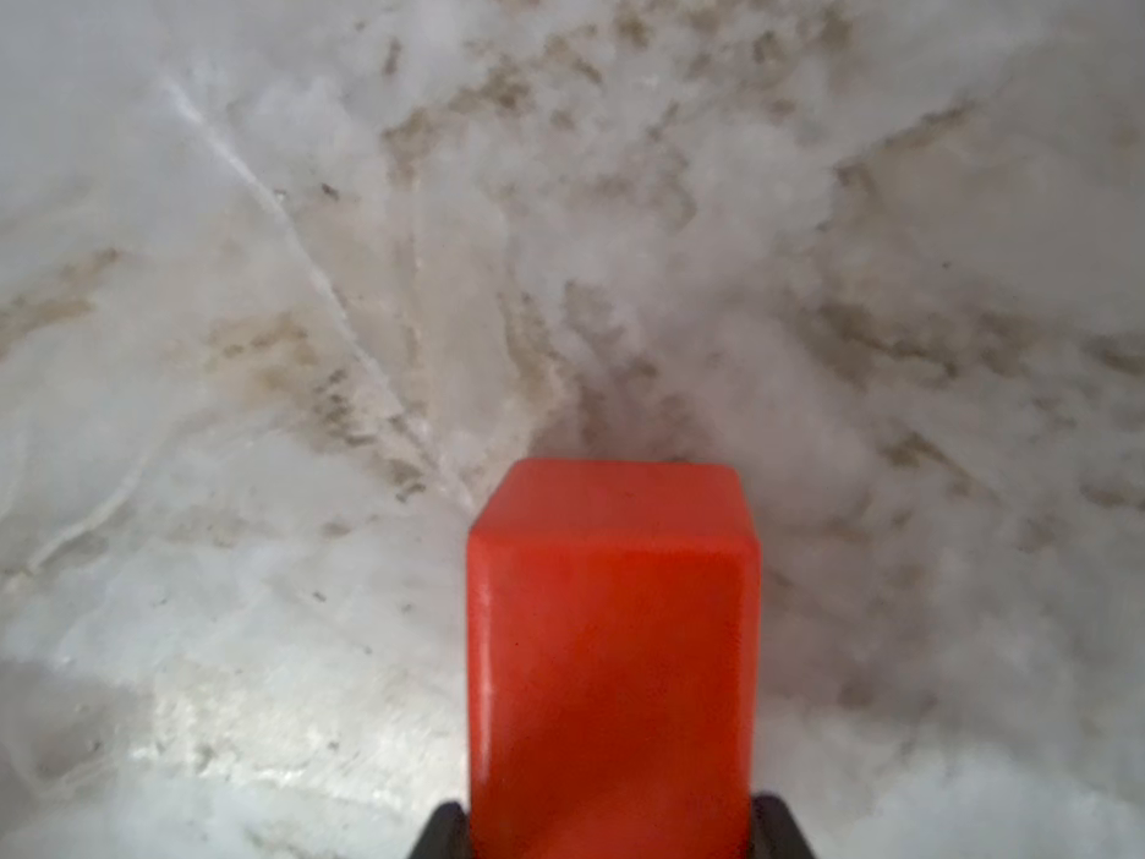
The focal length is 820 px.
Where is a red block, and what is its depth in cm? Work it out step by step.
Position in the image: (614, 550)
Endpoints: (471, 779), (749, 785)
Span in the image = sqrt((749 - 471)^2 + (785 - 779)^2) = 278 px
True span ≈ 2.8 cm
Depth = focal length * true span / span in the image = 820 * 2.8 / 278 = 8.3 cm
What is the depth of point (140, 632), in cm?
12.2
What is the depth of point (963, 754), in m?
0.11
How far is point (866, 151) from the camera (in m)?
0.10
